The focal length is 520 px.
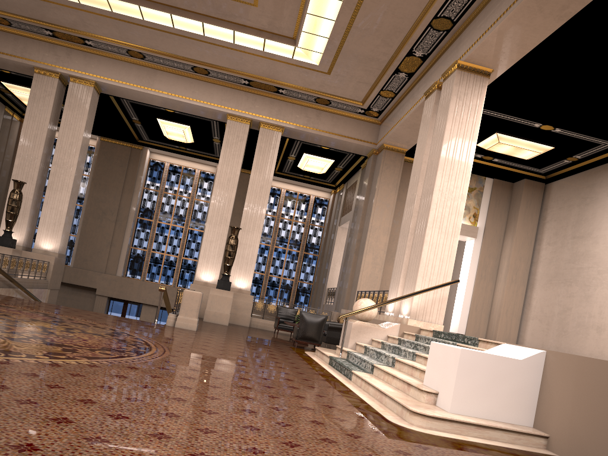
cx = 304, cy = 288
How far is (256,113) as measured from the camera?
16217 mm

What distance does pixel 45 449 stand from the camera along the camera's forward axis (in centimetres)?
252

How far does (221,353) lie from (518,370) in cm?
420

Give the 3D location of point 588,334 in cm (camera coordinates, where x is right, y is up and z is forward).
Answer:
(741, -121, 1361)

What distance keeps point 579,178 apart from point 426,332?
883 centimetres

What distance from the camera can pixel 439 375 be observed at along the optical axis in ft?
18.8

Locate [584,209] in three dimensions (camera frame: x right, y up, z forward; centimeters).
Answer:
(794, 223, 1481)

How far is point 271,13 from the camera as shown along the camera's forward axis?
1212 centimetres

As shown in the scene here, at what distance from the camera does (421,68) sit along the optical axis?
1286cm

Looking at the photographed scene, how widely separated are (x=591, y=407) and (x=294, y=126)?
1351 centimetres

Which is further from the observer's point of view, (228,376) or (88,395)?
(228,376)

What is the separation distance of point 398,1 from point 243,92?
22.3 feet

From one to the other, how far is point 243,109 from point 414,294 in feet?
31.1

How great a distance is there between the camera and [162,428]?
10.8 feet

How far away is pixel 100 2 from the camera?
12862 millimetres

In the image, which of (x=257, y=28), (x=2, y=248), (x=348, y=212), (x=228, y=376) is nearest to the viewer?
(x=228, y=376)

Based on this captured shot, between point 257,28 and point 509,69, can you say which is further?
point 257,28

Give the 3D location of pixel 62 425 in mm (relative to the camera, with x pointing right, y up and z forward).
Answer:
(-1359, -773, 2945)

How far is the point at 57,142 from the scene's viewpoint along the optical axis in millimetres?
15571

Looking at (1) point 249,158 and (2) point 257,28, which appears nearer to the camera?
(2) point 257,28

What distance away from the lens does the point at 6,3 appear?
1389 cm

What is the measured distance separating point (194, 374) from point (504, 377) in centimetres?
323

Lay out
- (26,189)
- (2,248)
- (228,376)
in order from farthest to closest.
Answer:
(26,189)
(2,248)
(228,376)
